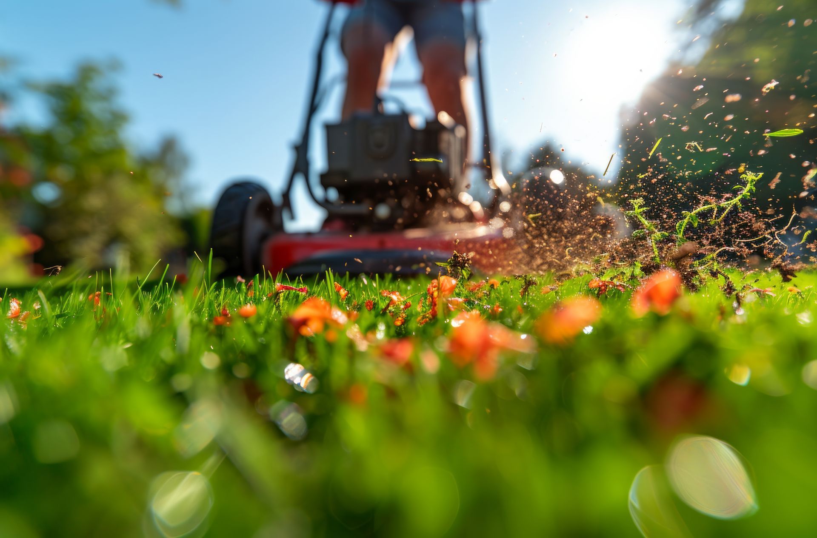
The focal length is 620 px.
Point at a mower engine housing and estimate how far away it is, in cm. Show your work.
Location: (390, 169)
Edges: (322, 180), (464, 156)
Apparent size = √((464 - 322)² + (180 - 156)²) = 144 px
Physical size ≈ 29.8 cm
Distance from the camera = focal length · physical size / apparent size = 620 · 29.8 / 144 = 128.3 cm
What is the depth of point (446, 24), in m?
1.32
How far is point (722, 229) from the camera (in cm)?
65.7
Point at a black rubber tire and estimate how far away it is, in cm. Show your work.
Location: (244, 227)
Edges: (232, 275), (253, 181)
Apparent size = √((253 - 232)² + (275 - 181)²) = 96 px
Physical size ≈ 19.2 cm
Distance from the camera = focal length · physical size / apparent size = 620 · 19.2 / 96 = 124.0 cm
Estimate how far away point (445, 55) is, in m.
1.32
